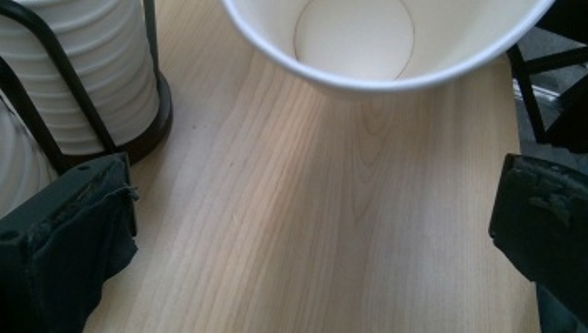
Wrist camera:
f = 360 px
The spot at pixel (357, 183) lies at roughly 26.6 cm from the camera.
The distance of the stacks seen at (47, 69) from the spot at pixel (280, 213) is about 15.4 cm.
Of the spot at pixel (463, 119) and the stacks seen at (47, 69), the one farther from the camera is the spot at pixel (463, 119).
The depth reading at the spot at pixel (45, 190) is 7.0 cm.
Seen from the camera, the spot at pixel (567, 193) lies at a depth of 6.8 cm.
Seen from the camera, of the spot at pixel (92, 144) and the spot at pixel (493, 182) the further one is the spot at pixel (493, 182).
